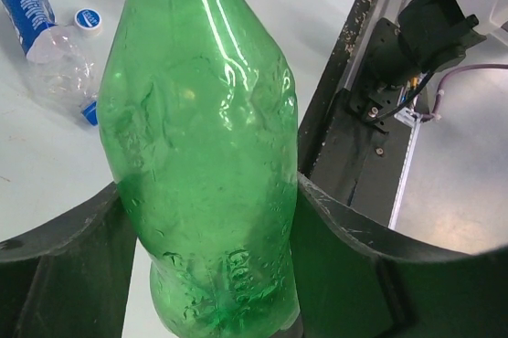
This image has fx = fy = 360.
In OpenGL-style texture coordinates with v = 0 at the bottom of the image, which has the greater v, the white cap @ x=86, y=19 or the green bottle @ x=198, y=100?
the white cap
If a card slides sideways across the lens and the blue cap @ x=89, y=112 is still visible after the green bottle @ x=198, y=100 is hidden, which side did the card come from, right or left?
right
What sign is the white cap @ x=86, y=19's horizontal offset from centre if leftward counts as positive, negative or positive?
positive
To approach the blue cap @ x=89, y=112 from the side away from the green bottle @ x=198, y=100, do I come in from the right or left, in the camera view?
left
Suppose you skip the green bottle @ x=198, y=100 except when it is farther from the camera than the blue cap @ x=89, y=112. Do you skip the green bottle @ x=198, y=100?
yes
